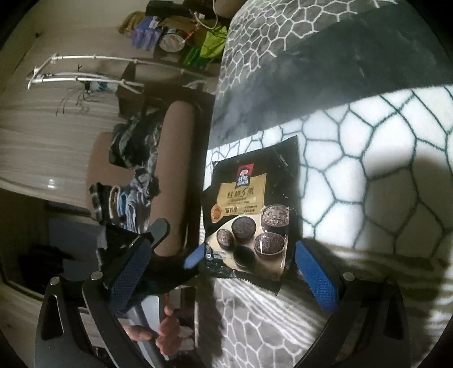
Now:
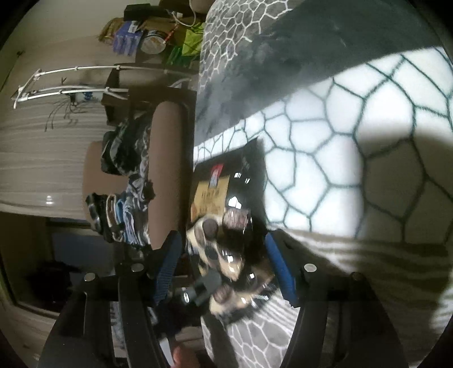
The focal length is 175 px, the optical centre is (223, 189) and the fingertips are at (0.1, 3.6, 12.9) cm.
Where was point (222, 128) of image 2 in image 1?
[239, 136]
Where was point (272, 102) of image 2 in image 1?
[290, 119]
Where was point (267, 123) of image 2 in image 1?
[284, 137]
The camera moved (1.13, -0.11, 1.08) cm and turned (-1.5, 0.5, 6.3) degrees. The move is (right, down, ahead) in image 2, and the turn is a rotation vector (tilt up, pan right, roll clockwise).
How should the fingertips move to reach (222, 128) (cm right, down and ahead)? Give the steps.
In image 1: (239, 136)
Lens distortion: small
With the camera's turn undone = (239, 136) rotated by (1.5, -0.5, -6.3) degrees = (231, 130)
Shift in x = 231 - 222 = 9 px, too small to triangulate
Estimated depth ≈ 19.9 cm
Right of the camera ≈ 0.0 cm
Down from the camera ≈ -7.3 cm
Offset = (right, down, depth) - fingertips = (0.0, -7.3, 19.9) - (0.1, 3.6, 12.9) = (-0.1, -10.9, 7.0) cm
If I closed now, would that point be between the fingertips? no
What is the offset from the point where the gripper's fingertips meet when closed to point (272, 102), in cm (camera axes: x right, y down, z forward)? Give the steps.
In image 1: (290, 119)
Lens distortion: too large to triangulate
Estimated depth ≈ 12.5 cm
Right of the camera ≈ 4.0 cm
Down from the camera ≈ -7.0 cm
Offset = (right, down, depth) - fingertips = (4.0, -7.0, 12.5) - (0.1, 3.6, 12.9) = (3.9, -10.6, -0.4) cm
If I closed now, would that point be between the fingertips? no
